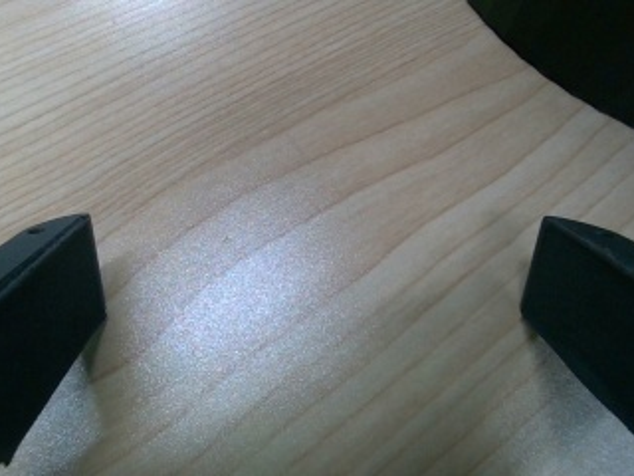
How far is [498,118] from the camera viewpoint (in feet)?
0.400

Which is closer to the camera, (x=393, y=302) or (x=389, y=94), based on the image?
(x=393, y=302)

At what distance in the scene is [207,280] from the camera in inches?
3.81

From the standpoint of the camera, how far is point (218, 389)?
8.8cm

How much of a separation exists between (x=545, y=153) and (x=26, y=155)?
5.35 inches

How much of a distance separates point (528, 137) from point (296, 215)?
0.220ft

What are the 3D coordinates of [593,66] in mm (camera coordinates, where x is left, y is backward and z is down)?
(-73, -119, -45)

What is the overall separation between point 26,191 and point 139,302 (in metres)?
0.042

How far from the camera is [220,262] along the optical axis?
99 mm

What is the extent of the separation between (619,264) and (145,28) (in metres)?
0.131

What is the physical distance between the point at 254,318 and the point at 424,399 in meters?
0.040

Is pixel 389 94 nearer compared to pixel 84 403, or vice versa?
pixel 84 403

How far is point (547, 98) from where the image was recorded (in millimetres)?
126

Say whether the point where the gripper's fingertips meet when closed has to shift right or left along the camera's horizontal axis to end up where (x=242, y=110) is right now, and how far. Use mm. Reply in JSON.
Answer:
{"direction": "left", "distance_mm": 22}

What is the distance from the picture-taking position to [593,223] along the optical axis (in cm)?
11.1

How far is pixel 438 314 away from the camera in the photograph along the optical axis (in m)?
0.099

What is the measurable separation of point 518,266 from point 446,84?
55 millimetres

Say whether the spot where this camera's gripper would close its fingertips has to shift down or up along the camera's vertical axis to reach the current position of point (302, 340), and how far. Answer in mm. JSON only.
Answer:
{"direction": "down", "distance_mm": 20}

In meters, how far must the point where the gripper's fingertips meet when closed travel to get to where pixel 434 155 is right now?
0.038

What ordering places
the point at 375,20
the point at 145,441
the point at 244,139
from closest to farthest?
the point at 145,441 < the point at 244,139 < the point at 375,20

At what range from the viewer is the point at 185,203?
104 mm

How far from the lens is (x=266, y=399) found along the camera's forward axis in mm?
89

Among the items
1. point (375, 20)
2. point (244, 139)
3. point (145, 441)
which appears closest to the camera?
point (145, 441)

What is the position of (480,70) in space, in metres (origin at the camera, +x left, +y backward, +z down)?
(-0.047, -0.128, -0.049)

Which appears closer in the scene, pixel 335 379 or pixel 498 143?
pixel 335 379

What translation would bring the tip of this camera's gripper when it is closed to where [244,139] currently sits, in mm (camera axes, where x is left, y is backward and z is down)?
(21, 0, -28)

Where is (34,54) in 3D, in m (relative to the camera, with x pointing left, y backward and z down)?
(0.082, -0.118, -0.053)
